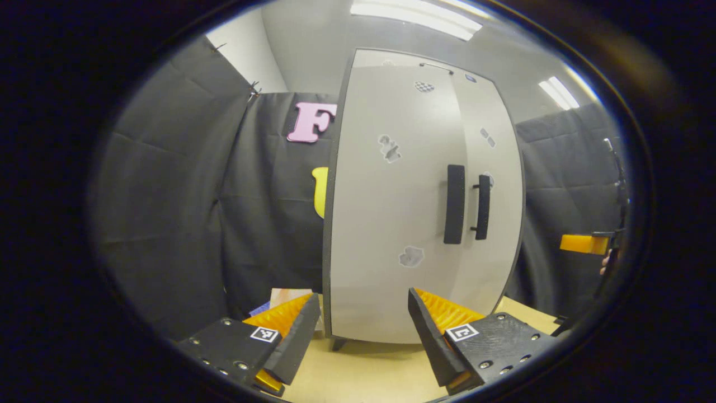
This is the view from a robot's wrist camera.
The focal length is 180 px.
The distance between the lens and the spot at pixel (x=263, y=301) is 71.6cm.
